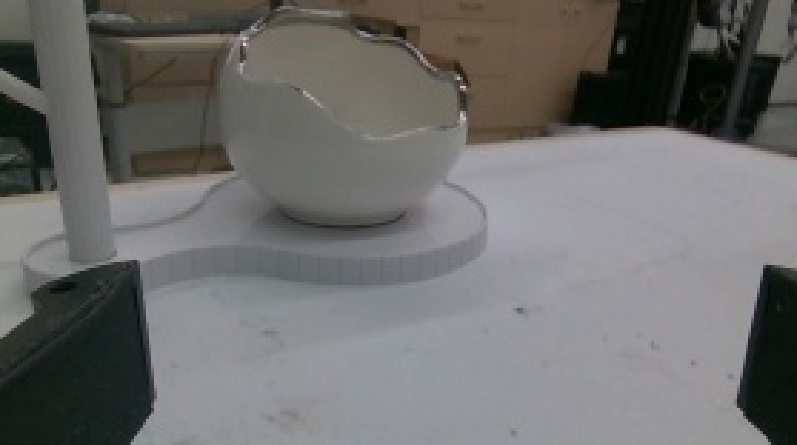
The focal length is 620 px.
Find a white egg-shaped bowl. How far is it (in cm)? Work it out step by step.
Location: (318, 152)
Opposite edges: (223, 66), (445, 177)
Apparent size = √((445 - 223)² + (177 - 66)²) = 248 px
Physical size ≈ 12.6 cm
Depth = focal length · physical size / apparent size = 620 · 12.6 / 248 = 31.5 cm
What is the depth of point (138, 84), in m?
1.810
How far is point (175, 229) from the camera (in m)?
0.323
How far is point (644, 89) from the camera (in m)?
2.532
